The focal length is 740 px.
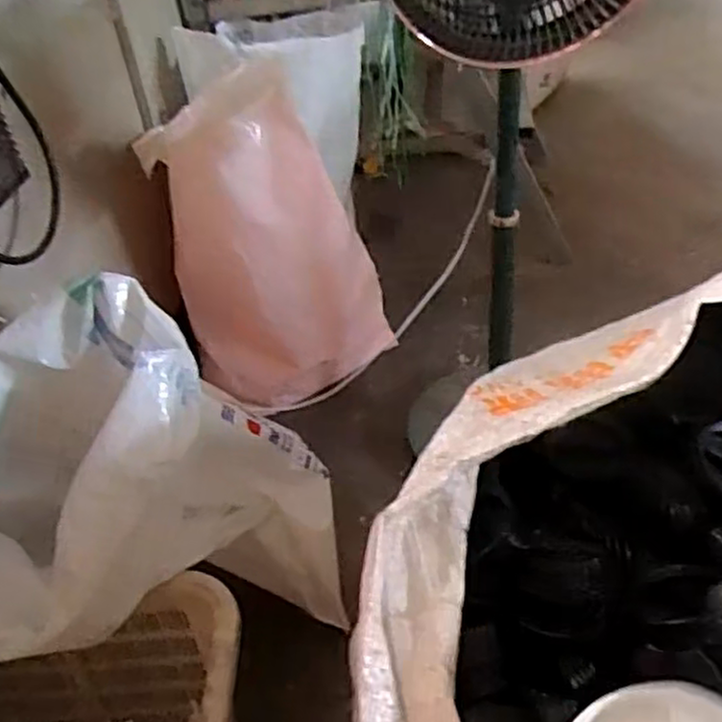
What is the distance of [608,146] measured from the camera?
2.349m

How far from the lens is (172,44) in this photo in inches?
54.82

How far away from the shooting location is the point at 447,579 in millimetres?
450

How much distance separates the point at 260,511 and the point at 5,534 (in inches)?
11.64

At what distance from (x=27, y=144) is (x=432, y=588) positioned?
772mm

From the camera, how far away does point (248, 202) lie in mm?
1125

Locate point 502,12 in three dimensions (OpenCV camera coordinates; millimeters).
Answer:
(140, -343, 738)

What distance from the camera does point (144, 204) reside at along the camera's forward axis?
1216 mm

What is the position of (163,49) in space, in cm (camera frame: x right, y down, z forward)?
(-36.0, -56.8, 136.9)

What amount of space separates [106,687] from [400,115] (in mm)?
1201

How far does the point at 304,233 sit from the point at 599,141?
1518 mm

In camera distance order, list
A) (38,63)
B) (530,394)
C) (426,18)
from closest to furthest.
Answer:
(530,394)
(426,18)
(38,63)

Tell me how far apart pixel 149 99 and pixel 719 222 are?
161.0cm

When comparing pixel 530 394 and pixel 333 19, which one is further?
pixel 333 19

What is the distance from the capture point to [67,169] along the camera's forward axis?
1033 millimetres

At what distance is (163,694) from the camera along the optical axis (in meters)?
0.940

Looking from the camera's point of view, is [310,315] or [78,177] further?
[310,315]

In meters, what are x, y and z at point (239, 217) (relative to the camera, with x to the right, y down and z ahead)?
(-0.186, -0.220, 1.144)

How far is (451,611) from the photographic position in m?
0.433

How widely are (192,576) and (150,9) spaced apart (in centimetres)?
101.6

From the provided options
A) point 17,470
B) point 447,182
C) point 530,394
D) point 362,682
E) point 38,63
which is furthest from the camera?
point 447,182

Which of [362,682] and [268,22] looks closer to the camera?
[362,682]

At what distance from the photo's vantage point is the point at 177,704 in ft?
3.114
